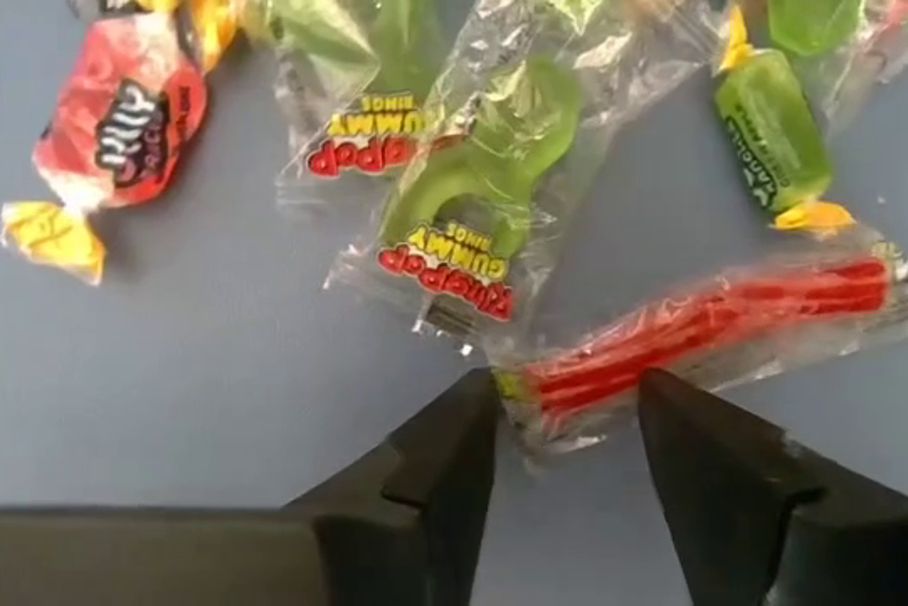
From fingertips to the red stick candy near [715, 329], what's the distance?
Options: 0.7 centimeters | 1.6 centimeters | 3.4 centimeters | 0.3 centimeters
3.4 centimeters

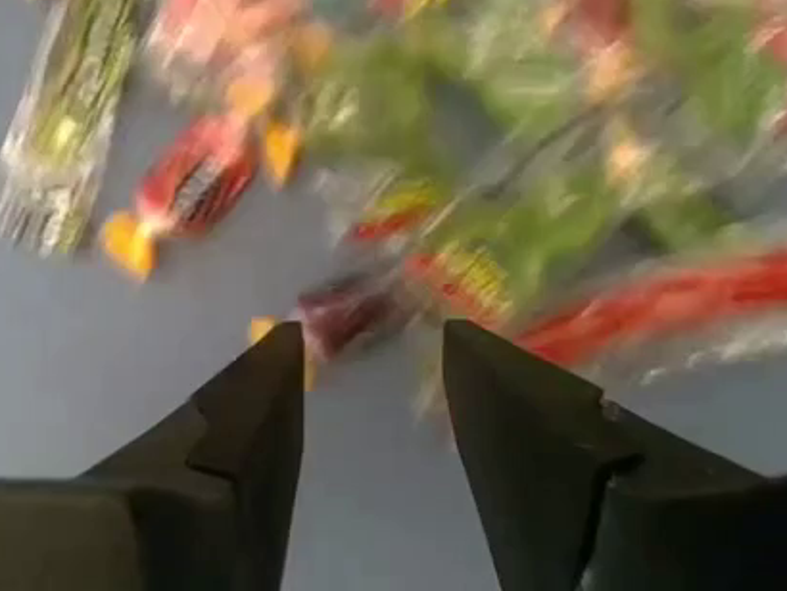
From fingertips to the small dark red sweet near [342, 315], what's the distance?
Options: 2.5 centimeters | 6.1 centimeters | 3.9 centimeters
3.9 centimeters

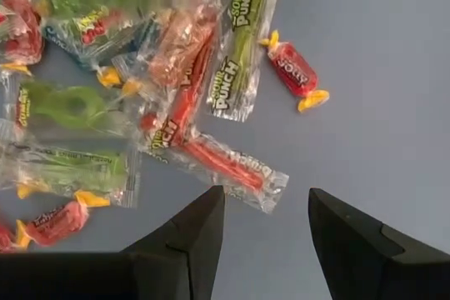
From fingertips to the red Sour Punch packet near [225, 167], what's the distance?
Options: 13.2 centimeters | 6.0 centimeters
6.0 centimeters

